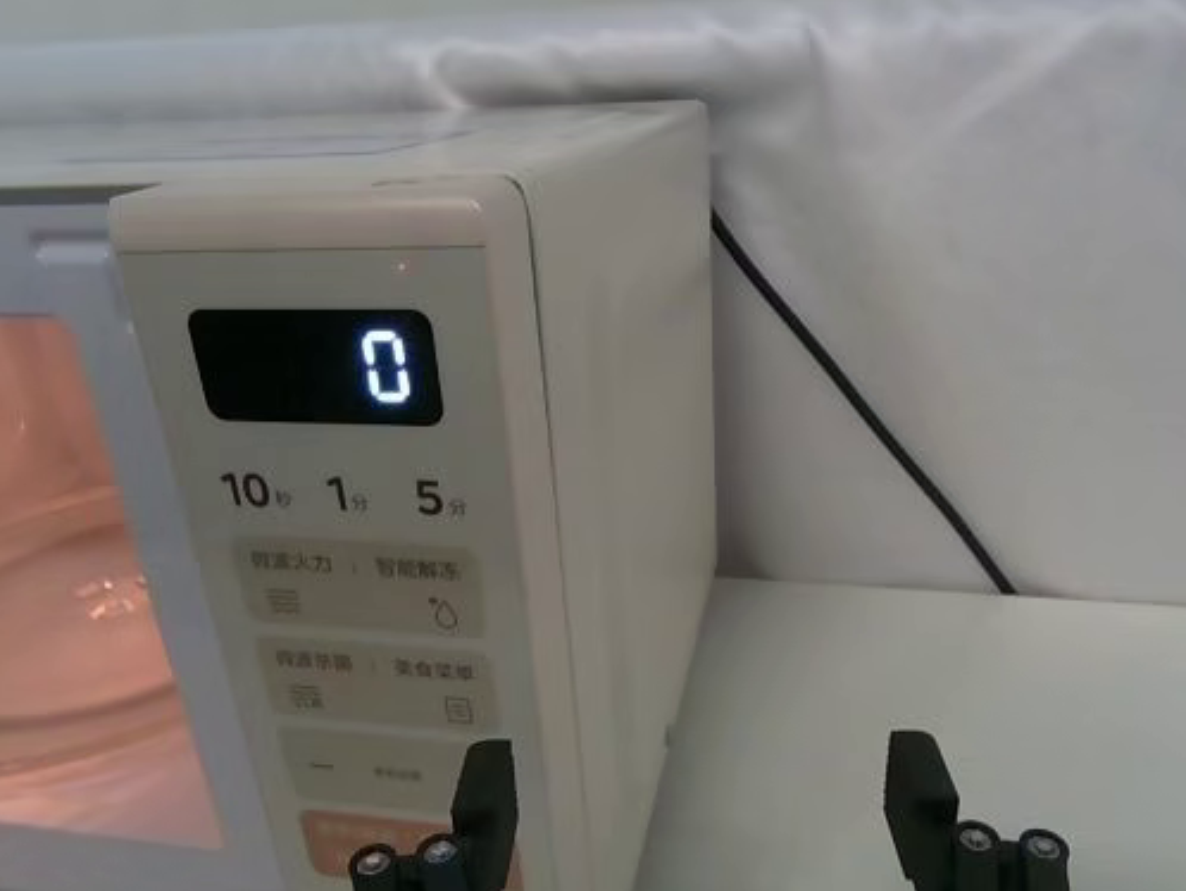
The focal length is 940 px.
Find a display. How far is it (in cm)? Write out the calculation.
Location: (294, 365)
Edge pixels: (315, 310), (315, 422)
Size in the image = 422 - 310 = 112 px
Physical size ≈ 2.3 cm
Depth = focal length · physical size / size in the image = 940 · 2.3 / 112 = 19.3 cm
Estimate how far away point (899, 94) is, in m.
0.41
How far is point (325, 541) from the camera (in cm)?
20.2
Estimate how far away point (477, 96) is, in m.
0.44
